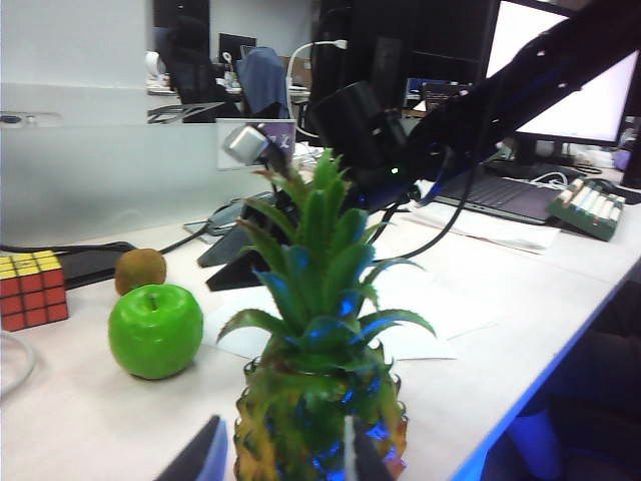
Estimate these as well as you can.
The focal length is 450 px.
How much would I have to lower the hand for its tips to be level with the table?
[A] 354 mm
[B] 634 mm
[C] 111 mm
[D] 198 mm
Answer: D
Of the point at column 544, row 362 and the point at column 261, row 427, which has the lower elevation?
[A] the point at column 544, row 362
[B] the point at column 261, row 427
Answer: A
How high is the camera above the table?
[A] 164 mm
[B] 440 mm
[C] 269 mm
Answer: C
